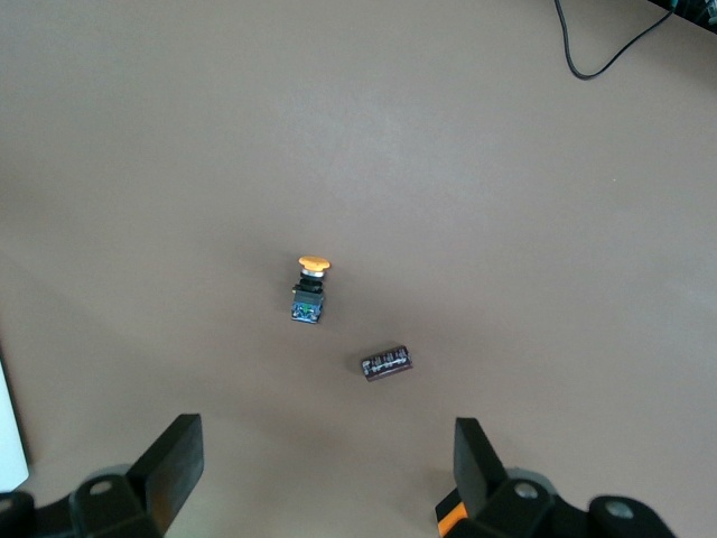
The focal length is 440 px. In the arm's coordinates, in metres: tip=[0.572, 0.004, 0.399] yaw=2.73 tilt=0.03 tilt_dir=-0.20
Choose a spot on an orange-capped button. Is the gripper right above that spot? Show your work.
Orange-capped button: pixel (309, 289)
Going straight down, the gripper lands at: (359, 279)
Gap right in the image ≈ -0.060 m
Gap up in the image ≈ -0.010 m
Image right, in the arm's axes = (cos(yaw), sin(yaw)) = (cos(2.73), sin(2.73)) = (-0.916, 0.400)
Image up, in the arm's axes = (-sin(yaw), cos(yaw)) = (-0.400, -0.916)
Move = gap right × image right + gap up × image up = -0.060 × (-0.916, 0.400) + (-0.010) × (-0.400, -0.916) = (0.059, -0.015) m
Goal = tip + move = (0.572, 0.004) + (0.059, -0.015) = (0.631, -0.011) m
Distance to move = √(0.059² + (-0.015)²) = 0.061 m
Lined up (within 0.02 m)? 0.061 ≥ 0.02, so no
